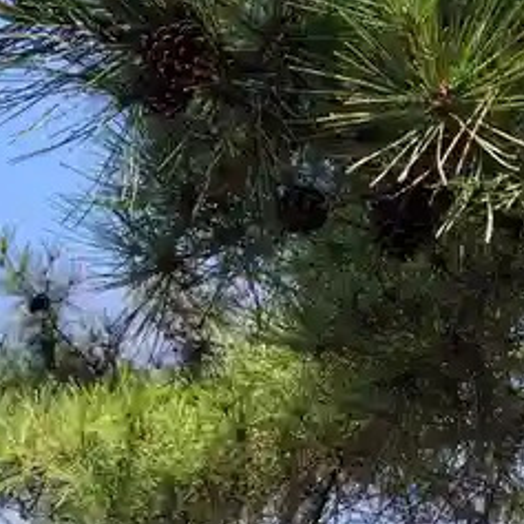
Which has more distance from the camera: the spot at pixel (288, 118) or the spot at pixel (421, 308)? Looks like the spot at pixel (421, 308).
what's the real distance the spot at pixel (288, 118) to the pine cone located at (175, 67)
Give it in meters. Close to 0.12 m.
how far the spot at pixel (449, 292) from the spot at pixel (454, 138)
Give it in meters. 0.45 m or so.
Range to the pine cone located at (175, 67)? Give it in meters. About 1.25 m from the camera.
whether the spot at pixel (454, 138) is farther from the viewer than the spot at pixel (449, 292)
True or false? false
